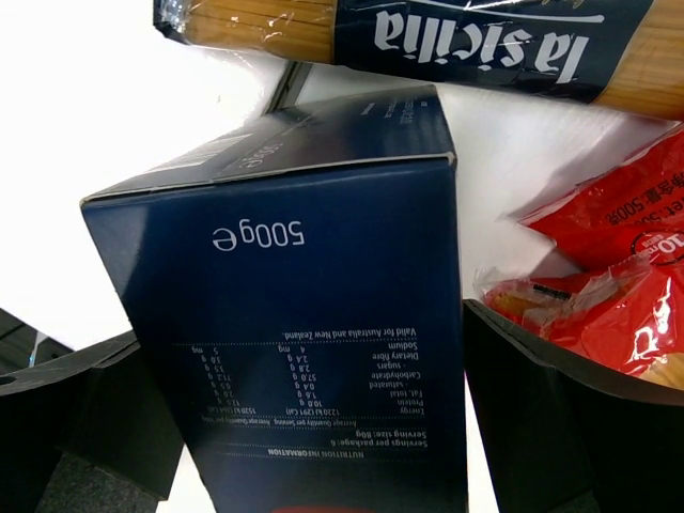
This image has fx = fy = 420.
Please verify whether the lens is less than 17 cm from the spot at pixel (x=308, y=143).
Yes

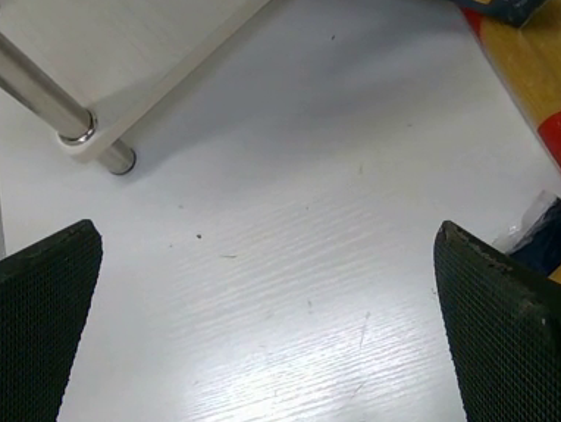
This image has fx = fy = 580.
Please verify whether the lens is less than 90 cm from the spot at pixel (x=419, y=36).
Yes

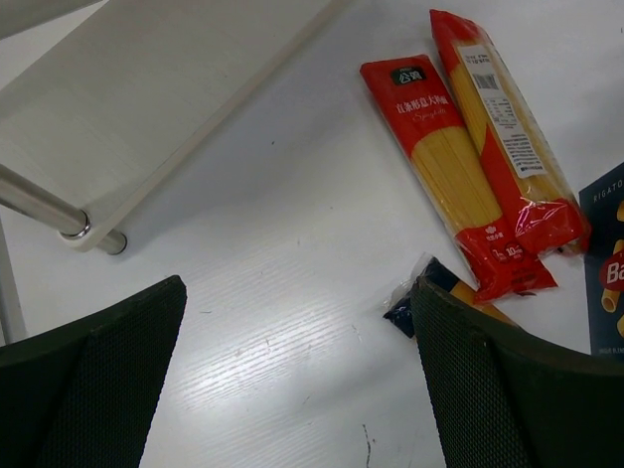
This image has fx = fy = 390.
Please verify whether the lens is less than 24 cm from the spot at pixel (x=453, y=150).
No

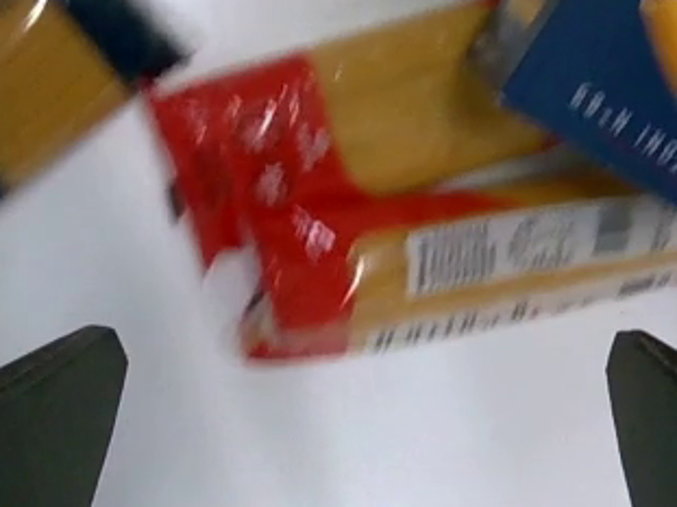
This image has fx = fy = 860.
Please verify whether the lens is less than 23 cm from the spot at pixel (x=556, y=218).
No

